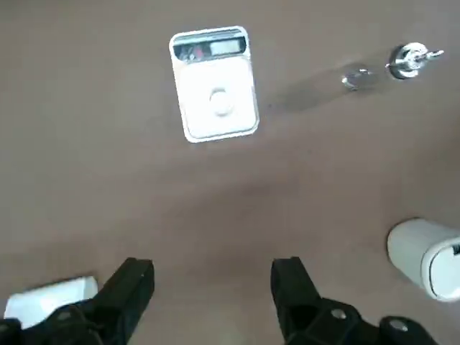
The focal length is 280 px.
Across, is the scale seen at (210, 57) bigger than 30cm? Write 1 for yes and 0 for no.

0

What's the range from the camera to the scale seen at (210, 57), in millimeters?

about 527mm

